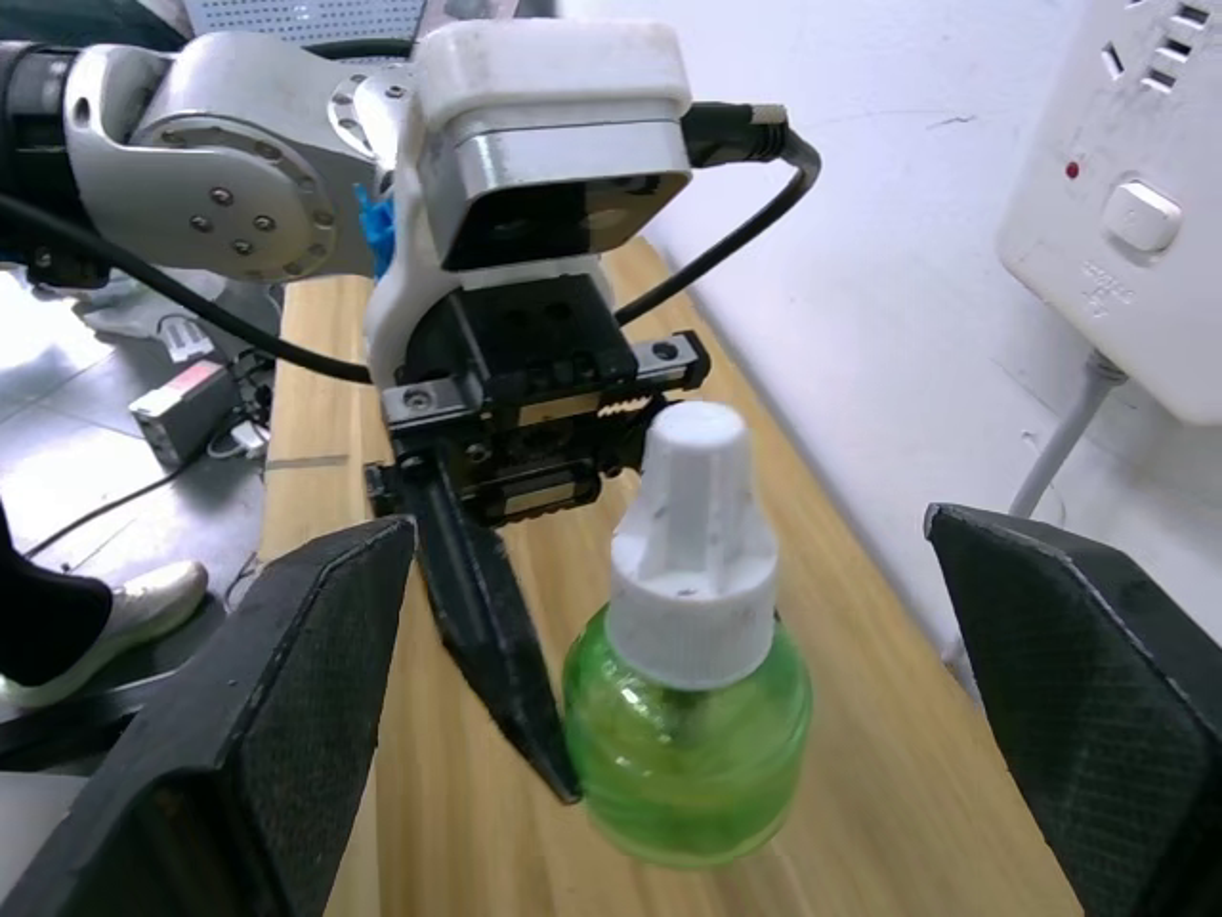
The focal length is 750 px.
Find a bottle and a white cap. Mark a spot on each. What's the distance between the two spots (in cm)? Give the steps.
Bottle: pixel (690, 702), depth ≈ 12.3 cm
White cap: pixel (694, 549), depth ≈ 11.0 cm
Offset across the image ≈ 2.7 cm
Depth offset = 12.3 - 11.0 = 1.3 cm
Straight-line distance = sqrt(offset across the image^2 + depth offset^2) = sqrt(2.7^2 + 1.3^2) = 3.0 cm
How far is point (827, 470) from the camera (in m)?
0.45
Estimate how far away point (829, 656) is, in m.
0.34
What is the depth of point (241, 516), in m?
1.11
